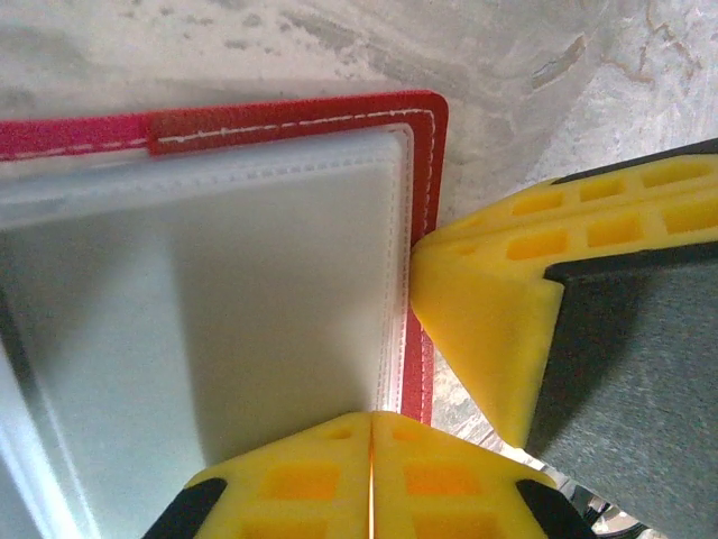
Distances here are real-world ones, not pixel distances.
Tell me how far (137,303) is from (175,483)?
31 millimetres

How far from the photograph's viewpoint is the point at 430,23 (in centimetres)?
8.3

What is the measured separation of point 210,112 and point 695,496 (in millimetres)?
92

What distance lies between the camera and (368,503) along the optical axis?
6.1cm

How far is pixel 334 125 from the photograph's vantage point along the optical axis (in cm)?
7.3

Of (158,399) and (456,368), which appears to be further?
(456,368)

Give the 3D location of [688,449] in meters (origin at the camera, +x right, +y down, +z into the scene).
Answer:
(0.048, 0.027, 0.065)

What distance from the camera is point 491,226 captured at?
0.09m

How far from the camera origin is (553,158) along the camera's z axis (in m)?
0.13

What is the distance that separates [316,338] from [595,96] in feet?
0.39

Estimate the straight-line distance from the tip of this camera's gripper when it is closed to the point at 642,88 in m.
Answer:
0.15

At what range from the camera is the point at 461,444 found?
0.07 meters

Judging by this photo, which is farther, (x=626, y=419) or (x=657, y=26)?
(x=657, y=26)

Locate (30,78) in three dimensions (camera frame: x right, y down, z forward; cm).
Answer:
(-3.8, -2.2, 4.9)

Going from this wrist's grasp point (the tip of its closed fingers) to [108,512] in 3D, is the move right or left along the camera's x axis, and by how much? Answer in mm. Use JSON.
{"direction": "left", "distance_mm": 37}

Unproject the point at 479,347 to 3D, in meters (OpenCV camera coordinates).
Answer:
(0.021, 0.014, 0.079)

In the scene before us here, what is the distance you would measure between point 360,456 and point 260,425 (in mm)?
17

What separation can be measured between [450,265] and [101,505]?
0.07 meters

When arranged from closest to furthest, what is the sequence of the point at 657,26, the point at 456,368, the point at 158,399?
the point at 158,399
the point at 456,368
the point at 657,26

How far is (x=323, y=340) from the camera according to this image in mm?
76

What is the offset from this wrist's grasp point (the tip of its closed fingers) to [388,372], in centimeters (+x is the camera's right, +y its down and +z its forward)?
(0.4, -1.3, 0.3)

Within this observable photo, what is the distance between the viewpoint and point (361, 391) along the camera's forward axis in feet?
0.28

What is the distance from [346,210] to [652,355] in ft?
0.16

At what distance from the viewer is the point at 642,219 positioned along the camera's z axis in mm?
69

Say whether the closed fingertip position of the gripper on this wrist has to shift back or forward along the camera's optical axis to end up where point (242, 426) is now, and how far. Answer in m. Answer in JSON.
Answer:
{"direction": "back", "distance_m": 0.022}

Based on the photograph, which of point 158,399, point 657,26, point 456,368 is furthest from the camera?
point 657,26
